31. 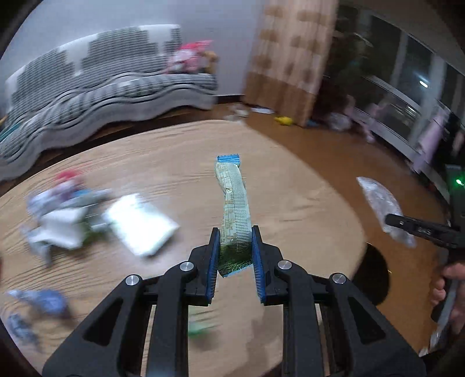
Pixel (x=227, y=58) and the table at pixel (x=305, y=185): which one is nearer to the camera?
The table at pixel (x=305, y=185).
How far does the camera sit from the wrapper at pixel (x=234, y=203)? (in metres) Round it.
0.12 m.
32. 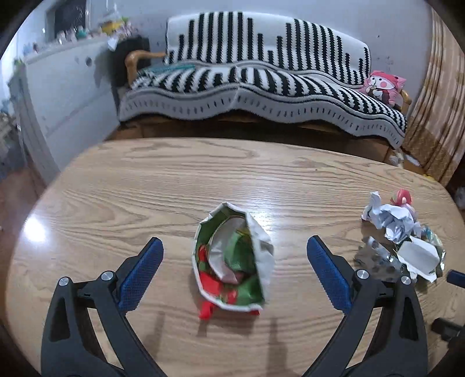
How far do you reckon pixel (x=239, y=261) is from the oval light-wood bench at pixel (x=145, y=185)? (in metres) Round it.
0.19 m.
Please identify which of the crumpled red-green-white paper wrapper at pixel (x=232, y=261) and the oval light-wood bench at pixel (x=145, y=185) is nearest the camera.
The crumpled red-green-white paper wrapper.
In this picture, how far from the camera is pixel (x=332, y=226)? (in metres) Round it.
0.21 m.
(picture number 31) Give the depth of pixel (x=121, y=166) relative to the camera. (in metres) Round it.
0.31 m.
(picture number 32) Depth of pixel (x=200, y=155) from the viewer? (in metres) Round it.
0.30 m.
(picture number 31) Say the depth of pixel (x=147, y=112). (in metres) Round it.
0.81 m.
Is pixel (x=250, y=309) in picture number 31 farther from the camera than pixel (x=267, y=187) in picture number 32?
No.
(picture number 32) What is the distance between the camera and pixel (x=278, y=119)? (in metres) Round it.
0.74 m.
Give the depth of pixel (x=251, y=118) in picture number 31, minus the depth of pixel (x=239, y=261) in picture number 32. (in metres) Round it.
1.62 m.
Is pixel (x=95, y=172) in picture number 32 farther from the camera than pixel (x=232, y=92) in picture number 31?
No.
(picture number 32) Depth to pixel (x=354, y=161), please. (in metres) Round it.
0.31 m.
